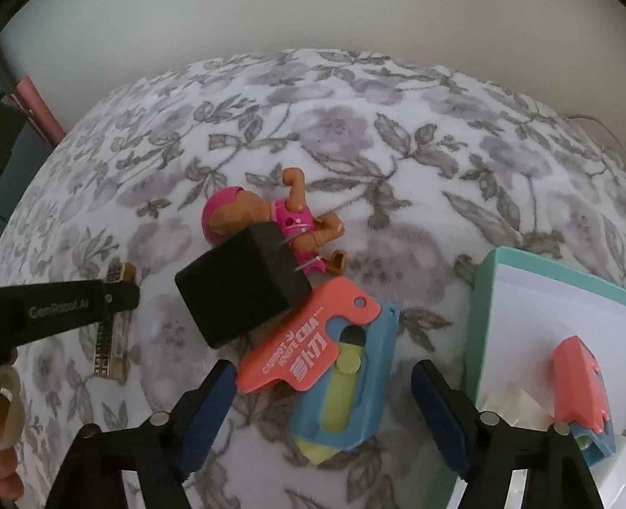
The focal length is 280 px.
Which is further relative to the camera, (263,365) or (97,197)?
(97,197)

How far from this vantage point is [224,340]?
0.112m

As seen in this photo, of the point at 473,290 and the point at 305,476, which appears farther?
the point at 473,290

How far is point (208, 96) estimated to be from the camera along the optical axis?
282 mm

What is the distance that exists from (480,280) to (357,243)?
0.226 feet

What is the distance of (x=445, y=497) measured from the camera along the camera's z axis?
63mm

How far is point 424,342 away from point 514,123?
0.236m

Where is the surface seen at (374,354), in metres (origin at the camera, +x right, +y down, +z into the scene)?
(0.025, 0.042, 0.107)

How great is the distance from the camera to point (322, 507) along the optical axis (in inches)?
3.51

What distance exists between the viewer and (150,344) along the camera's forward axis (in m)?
0.142

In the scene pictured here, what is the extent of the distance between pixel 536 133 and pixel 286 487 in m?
0.343

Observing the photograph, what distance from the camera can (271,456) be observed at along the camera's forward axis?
0.105m

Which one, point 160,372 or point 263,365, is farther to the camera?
point 160,372

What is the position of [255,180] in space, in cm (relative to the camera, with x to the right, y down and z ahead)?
(-4.0, -5.3, 18.8)

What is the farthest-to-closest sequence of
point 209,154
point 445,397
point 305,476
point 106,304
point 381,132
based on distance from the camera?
point 209,154
point 381,132
point 106,304
point 305,476
point 445,397

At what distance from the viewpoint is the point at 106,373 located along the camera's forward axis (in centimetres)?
12.2

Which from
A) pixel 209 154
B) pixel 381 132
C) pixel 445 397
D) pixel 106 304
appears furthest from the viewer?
pixel 209 154

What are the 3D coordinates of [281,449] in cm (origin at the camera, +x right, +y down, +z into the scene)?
(-1.6, 9.2, 10.7)

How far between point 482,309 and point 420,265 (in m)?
0.044

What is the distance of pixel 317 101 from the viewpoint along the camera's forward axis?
0.230 metres

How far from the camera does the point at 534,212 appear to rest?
0.145 m

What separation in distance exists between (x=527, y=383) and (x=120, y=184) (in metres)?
0.364

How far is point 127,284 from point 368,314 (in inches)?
5.86
